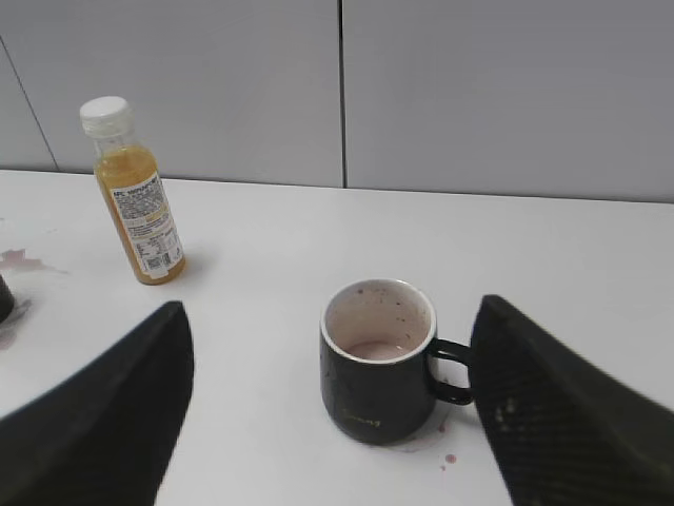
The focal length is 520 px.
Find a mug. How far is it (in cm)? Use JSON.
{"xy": [380, 343], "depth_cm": 42.9}
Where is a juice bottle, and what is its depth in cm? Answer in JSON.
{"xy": [124, 169], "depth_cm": 44.5}
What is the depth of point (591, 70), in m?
0.497
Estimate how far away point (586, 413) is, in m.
0.075
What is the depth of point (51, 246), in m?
0.573
